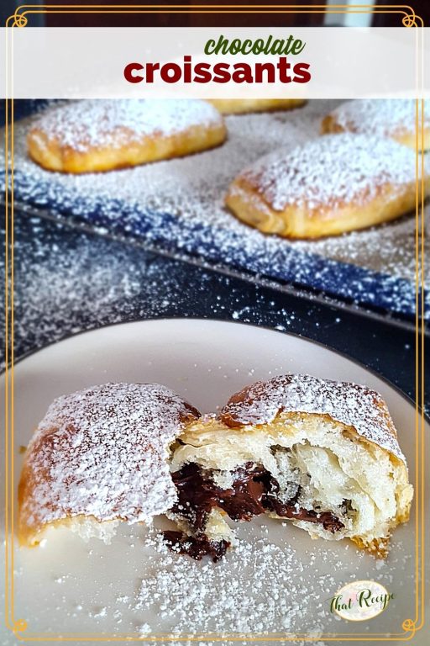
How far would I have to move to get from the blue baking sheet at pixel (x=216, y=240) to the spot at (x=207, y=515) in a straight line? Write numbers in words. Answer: One hundred eighty-two millimetres.
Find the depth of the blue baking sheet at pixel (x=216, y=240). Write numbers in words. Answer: Four hundred seventy-one millimetres.
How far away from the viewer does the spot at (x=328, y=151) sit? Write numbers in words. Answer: Five hundred nineteen millimetres.
